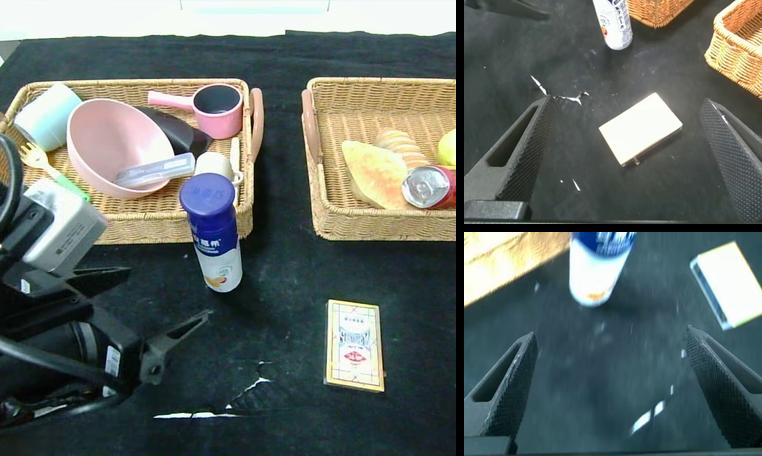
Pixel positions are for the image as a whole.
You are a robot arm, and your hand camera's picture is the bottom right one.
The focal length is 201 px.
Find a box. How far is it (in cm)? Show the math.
Position in the image: (731, 285)
Endpoints: (710, 249), (748, 321)
Size in the image = √((748 − 710)² + (321 − 249)²) = 81 px
Actual size ≈ 10.3 cm
Depth = focal length × actual size / size in the image = 201 × 10.3 / 81 = 25.6 cm
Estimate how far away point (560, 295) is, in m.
0.24
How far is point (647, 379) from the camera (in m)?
0.23
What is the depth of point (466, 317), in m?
0.22
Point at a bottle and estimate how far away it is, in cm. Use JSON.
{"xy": [598, 263], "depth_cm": 15.2}
